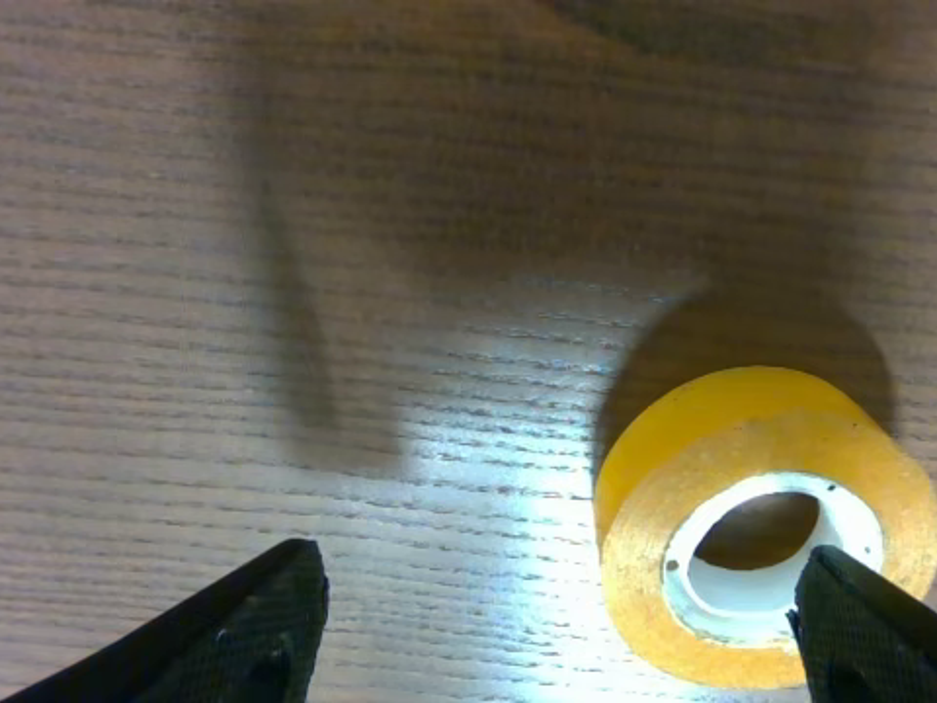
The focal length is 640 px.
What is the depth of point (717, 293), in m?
0.11
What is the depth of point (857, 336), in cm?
10.9
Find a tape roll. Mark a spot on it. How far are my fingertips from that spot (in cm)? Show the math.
Where the fingertips would meet: at (552, 578), depth ≈ 9.5 cm
Tape roll: at (756, 432), depth ≈ 9.6 cm
Ahead = object depth - fingertip depth = 9.6 - 9.5 = 0.1 cm
Right of the fingertips ≈ 3.1 cm
Down from the fingertips ≈ -2.2 cm
Distance = √(ahead² + right² + down²) = √(0.1² + 3.1² + (-2.2)²) = 3.8 cm
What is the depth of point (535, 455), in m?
0.12
